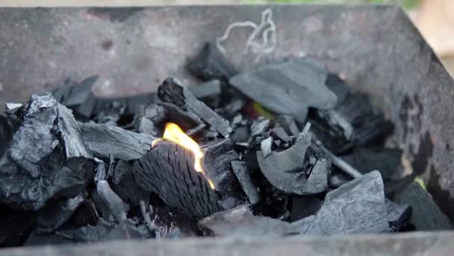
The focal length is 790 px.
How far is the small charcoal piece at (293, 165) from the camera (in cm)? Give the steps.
Edges: (257, 163), (328, 163)
Real size ≈ 5.0 cm
Size in pixels = 328 - 257 = 71 px
Depth = focal length · real size / size in pixels = 790 · 5.0 / 71 = 55.6 cm
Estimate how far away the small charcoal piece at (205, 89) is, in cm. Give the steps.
Edges: (190, 91), (220, 83)
Real size ≈ 2.6 cm
Size in pixels = √((220 - 190)² + (91 - 83)²) = 31 px
Depth = focal length · real size / size in pixels = 790 · 2.6 / 31 = 66.3 cm
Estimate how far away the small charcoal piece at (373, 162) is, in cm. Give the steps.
Edges: (340, 157), (401, 160)
Real size ≈ 5.0 cm
Size in pixels = √((401 - 340)² + (160 - 157)²) = 61 px
Depth = focal length · real size / size in pixels = 790 · 5.0 / 61 = 64.8 cm
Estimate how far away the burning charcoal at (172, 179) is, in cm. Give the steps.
Edges: (151, 148), (203, 217)
Real size ≈ 5.9 cm
Size in pixels = √((203 - 151)² + (217 - 148)²) = 86 px
Depth = focal length · real size / size in pixels = 790 · 5.9 / 86 = 54.2 cm
